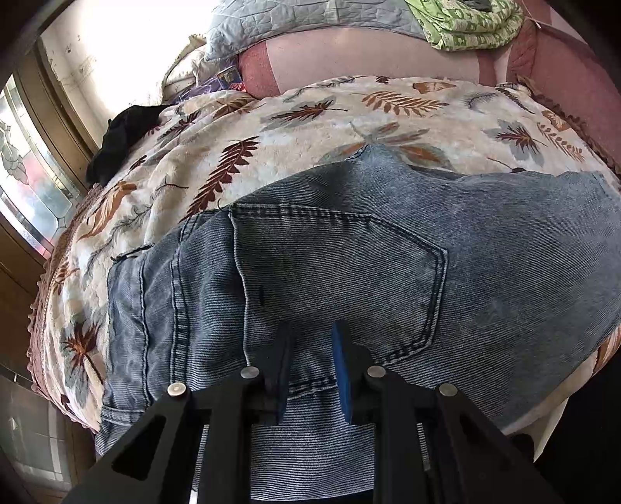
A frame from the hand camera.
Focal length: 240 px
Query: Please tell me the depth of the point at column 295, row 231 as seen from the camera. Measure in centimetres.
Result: 13.7 cm
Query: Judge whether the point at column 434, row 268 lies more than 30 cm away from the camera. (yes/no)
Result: no
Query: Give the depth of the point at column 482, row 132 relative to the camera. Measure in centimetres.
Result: 24.6 cm
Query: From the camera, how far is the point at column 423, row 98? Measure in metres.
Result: 0.327 m
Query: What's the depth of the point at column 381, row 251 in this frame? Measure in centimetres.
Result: 13.9 cm
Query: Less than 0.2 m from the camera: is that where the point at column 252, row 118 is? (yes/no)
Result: no
